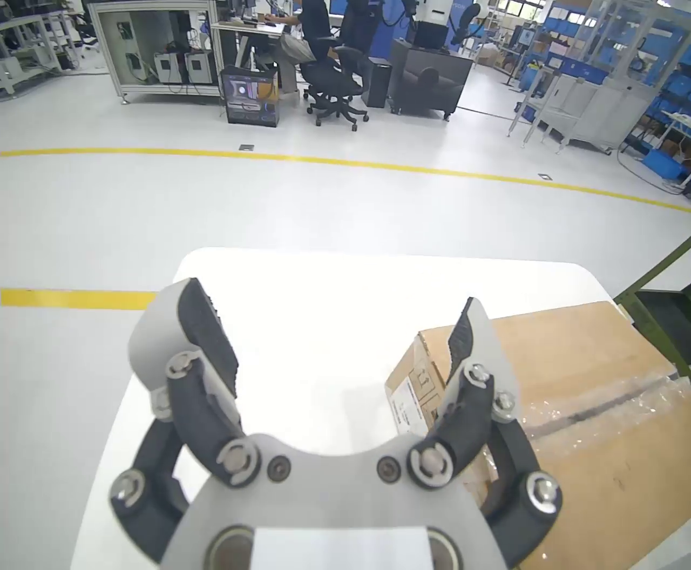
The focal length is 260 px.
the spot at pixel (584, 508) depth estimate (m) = 0.19
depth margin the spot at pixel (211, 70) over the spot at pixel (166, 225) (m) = 1.00
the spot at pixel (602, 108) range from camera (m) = 2.89
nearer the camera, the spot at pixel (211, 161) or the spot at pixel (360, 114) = spot at pixel (211, 161)
